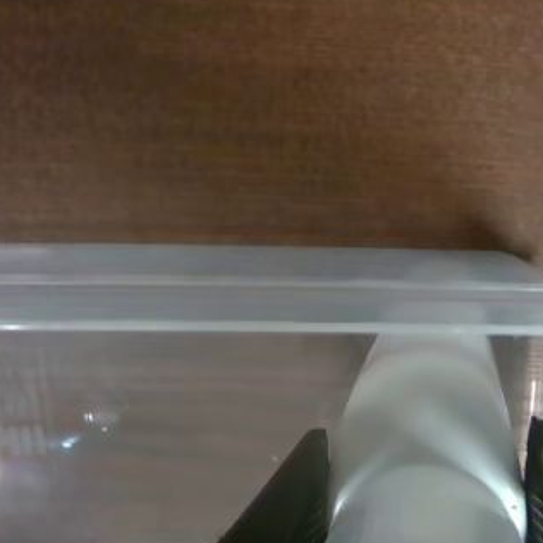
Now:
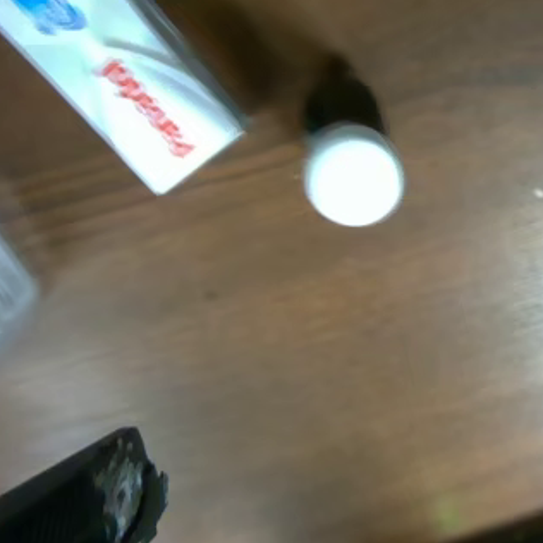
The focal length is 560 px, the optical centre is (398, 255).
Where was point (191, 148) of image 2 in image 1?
out of view
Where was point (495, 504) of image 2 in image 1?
out of view
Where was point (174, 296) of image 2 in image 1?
out of view
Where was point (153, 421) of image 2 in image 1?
out of view
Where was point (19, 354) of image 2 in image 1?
out of view
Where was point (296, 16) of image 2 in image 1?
out of view
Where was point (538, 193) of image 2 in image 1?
out of view
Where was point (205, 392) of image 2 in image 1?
out of view
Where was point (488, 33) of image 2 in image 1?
out of view
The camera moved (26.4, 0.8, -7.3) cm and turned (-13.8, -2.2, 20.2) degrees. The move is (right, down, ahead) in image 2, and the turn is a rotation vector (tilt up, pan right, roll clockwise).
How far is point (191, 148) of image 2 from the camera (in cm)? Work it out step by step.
Same point in image 1: out of view, so can't triangulate
Estimated depth ≈ 24.9 cm
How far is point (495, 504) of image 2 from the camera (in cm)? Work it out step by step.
Same point in image 1: out of view, so can't triangulate
Estimated depth ≈ 39.4 cm
